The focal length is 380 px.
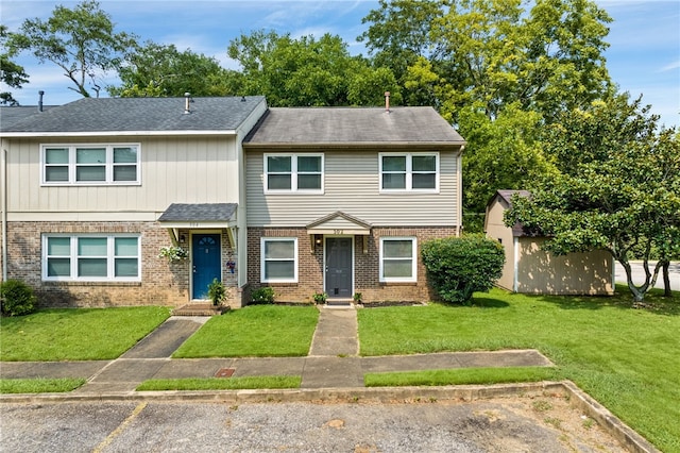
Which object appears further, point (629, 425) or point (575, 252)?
point (575, 252)

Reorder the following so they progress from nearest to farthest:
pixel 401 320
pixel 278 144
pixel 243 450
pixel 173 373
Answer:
pixel 243 450 < pixel 173 373 < pixel 401 320 < pixel 278 144

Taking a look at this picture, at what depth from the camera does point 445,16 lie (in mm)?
27719

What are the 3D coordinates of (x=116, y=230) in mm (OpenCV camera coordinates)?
(-7099, 118, 12141)

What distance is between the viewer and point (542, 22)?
26250 millimetres

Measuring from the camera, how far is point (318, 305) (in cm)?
1266

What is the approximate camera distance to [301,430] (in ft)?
17.6

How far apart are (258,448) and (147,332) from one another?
607cm

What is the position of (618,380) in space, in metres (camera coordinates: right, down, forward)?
(4.77, 2.62, 6.54)

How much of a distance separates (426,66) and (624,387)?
25.3 m

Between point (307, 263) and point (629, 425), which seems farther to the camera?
point (307, 263)

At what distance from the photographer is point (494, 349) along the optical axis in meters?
8.17

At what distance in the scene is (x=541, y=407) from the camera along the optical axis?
5.96 metres

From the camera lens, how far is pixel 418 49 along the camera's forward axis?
99.1ft

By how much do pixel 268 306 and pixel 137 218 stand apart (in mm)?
5006

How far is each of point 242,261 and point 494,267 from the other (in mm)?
7970

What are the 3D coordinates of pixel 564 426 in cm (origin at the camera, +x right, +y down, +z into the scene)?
(319, 284, 543)

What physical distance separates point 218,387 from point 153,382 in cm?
125

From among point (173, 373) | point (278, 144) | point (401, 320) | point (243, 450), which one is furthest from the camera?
point (278, 144)

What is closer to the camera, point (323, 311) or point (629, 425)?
point (629, 425)

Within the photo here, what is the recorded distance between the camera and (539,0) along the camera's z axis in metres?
26.2

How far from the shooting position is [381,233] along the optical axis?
13102mm

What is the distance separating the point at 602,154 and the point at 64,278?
19.1 metres
